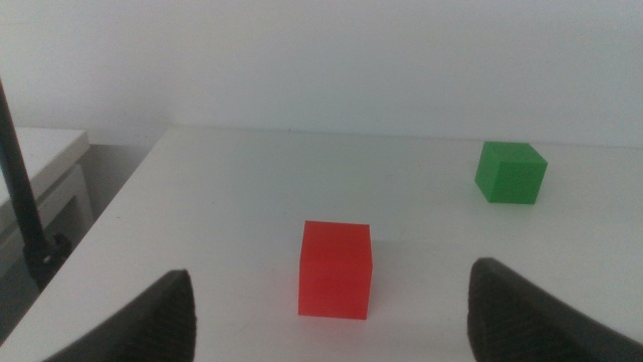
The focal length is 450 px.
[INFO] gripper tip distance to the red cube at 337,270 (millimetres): 208
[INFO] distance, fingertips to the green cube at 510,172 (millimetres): 414
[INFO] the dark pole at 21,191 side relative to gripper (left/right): left
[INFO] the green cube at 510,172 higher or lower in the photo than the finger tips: higher
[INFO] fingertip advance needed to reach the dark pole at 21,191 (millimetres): 297
